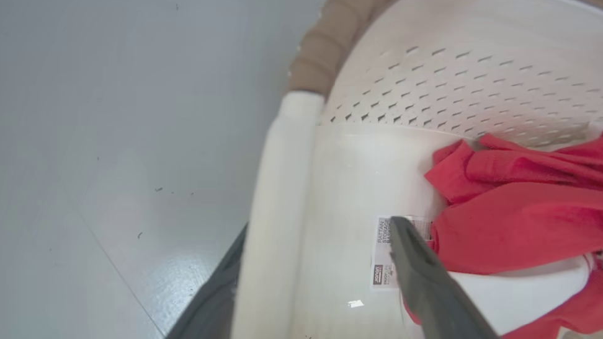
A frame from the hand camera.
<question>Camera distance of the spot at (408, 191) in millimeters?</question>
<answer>It's roughly 221 mm from the lens.</answer>
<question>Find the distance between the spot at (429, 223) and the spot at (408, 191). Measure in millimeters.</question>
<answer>My estimate is 28 mm.</answer>
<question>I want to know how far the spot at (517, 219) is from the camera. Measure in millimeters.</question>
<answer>About 159 mm from the camera.</answer>
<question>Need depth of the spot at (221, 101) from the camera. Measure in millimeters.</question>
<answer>That's 222 mm.</answer>
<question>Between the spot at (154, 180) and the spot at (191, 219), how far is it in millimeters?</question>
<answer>Approximately 36 mm.</answer>
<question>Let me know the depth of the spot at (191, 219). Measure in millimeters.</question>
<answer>About 218 mm.</answer>
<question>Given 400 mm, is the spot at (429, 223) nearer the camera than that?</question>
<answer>Yes.</answer>
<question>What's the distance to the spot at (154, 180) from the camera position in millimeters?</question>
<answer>That's 216 mm.</answer>
